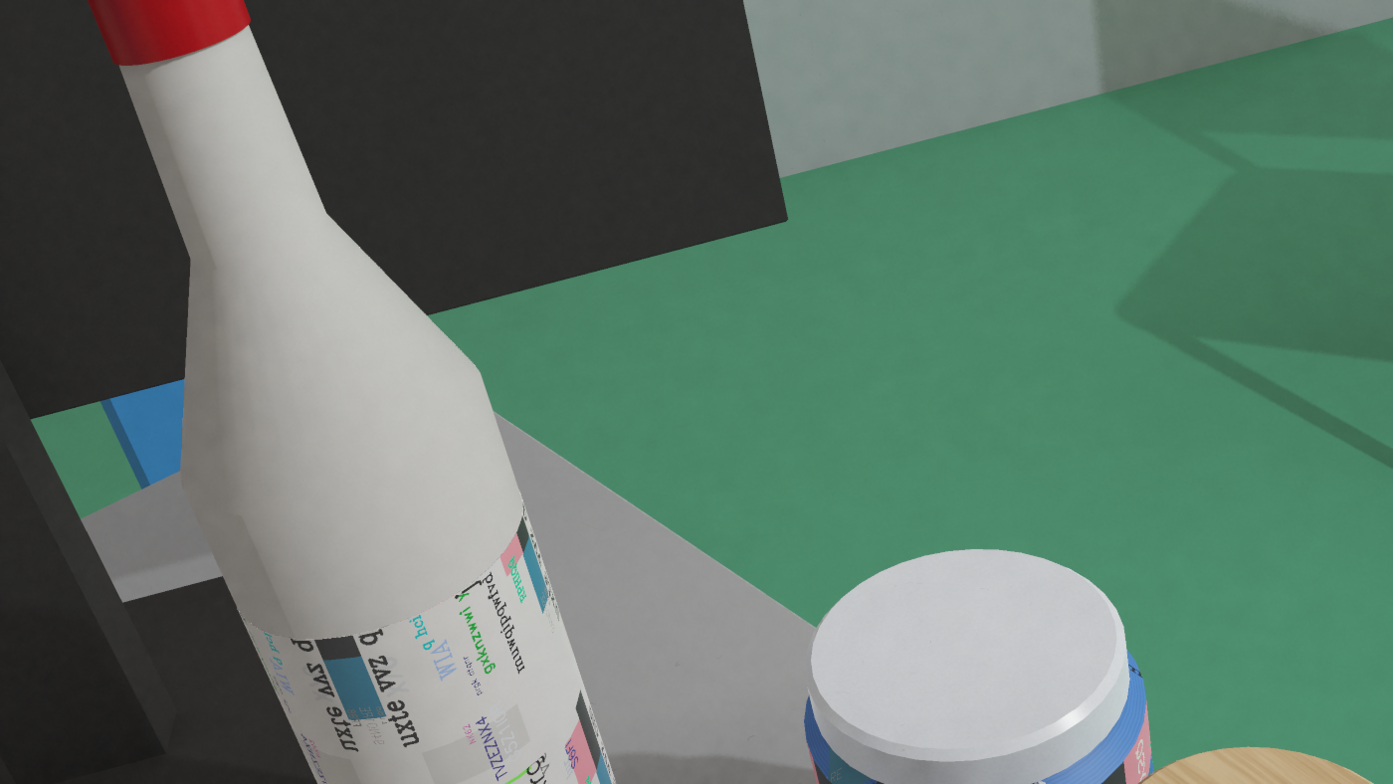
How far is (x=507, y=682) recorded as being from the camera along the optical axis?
15.06 inches

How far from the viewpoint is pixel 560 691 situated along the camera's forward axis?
0.402 m

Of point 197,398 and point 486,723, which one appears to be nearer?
point 197,398

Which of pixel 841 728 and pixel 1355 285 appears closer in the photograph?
pixel 841 728

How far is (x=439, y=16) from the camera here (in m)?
0.483

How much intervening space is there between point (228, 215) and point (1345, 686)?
4.703ft

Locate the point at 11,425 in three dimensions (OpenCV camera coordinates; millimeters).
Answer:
(-227, 11, 509)

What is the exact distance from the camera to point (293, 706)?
15.08 inches

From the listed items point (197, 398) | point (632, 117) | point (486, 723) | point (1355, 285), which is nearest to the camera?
point (197, 398)

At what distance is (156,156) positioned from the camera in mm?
331

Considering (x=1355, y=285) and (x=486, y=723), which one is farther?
(x=1355, y=285)

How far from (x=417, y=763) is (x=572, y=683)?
0.050 meters

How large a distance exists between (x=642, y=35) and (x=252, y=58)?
18.9 cm

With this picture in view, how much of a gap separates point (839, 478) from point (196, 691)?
148.3cm

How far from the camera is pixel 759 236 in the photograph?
2.761 metres

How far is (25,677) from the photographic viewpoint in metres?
0.543

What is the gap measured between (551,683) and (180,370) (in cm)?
20.7

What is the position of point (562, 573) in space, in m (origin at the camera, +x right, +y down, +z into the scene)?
(-0.055, 0.075, 0.629)

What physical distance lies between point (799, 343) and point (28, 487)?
75.13 inches

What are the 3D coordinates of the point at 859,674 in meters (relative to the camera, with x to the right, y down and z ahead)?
(0.041, 0.070, 0.382)

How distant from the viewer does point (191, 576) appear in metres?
0.691

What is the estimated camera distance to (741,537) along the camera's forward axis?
6.429 feet

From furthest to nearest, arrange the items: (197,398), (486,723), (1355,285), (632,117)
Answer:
1. (1355,285)
2. (632,117)
3. (486,723)
4. (197,398)
